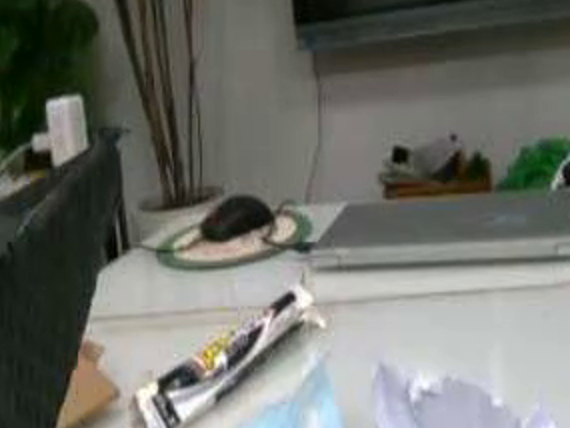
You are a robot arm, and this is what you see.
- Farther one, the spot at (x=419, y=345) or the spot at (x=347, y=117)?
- The spot at (x=347, y=117).
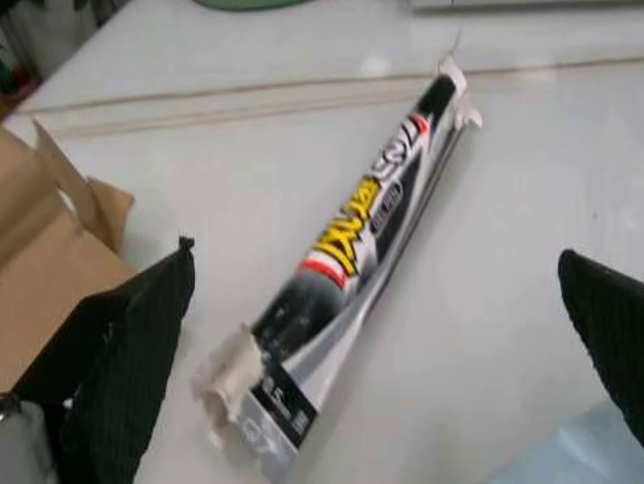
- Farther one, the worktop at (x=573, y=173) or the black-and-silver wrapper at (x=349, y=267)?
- The worktop.
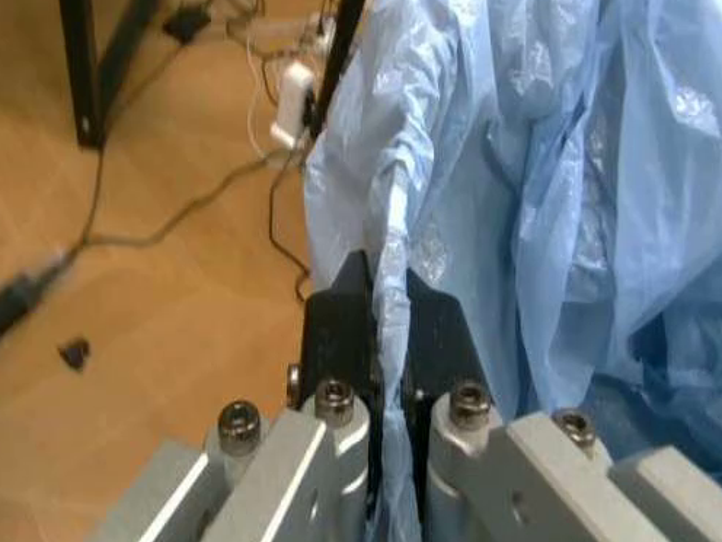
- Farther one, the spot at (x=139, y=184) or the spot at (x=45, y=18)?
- The spot at (x=45, y=18).
